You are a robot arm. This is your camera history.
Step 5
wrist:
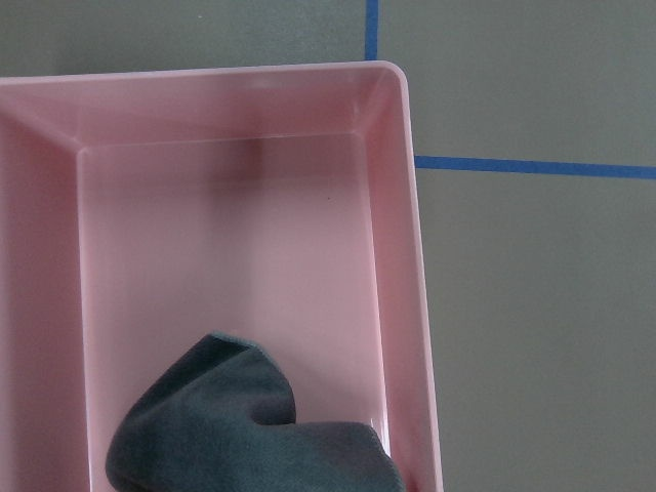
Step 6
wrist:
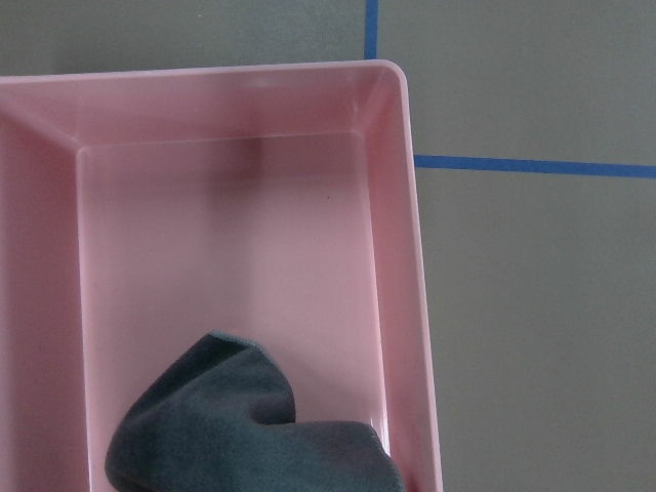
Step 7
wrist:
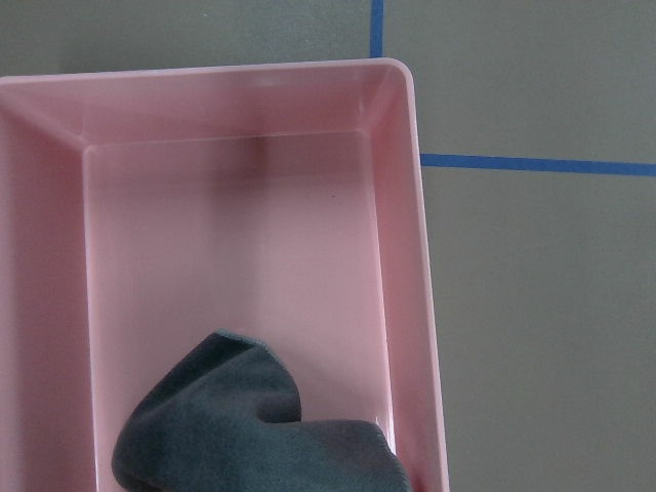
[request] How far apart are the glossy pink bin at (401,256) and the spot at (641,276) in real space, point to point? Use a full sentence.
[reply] A straight line from the glossy pink bin at (401,256) to the spot at (641,276) would be 21.8 centimeters long.
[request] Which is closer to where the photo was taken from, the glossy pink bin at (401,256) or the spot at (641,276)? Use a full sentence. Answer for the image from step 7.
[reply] The glossy pink bin at (401,256) and the spot at (641,276) differ in depth, and the closer of them is the glossy pink bin at (401,256).
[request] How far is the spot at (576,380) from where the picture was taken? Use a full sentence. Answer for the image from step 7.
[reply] The camera is separated from the spot at (576,380) by 37.7 centimeters.
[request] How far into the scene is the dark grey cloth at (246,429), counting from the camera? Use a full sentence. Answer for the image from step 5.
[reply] From the lens, the dark grey cloth at (246,429) is about 28.8 centimeters away.
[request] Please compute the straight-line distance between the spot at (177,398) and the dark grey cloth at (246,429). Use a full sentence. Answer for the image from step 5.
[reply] Taking depth into account, the spot at (177,398) and the dark grey cloth at (246,429) are 6.3 centimeters apart.
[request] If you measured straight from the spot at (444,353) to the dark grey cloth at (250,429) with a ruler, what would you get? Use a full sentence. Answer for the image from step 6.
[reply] A straight line from the spot at (444,353) to the dark grey cloth at (250,429) would be 16.5 centimeters long.
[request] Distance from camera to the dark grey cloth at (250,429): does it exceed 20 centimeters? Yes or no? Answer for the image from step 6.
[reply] yes
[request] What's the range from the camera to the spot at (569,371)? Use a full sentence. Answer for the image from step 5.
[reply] The camera sees the spot at (569,371) at a depth of 37.9 centimeters.
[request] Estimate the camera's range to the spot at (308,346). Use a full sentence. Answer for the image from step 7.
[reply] By my estimate, the spot at (308,346) is 36.4 centimeters from the camera.
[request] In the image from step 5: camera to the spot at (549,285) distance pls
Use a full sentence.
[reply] The camera is separated from the spot at (549,285) by 38.3 centimeters.
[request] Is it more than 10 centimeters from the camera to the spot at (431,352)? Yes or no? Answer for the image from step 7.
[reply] yes
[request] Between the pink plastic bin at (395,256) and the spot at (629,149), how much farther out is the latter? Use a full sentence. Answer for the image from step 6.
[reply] With the pink plastic bin at (395,256) set to zero depth, the spot at (629,149) sits at 7.5 centimeters.
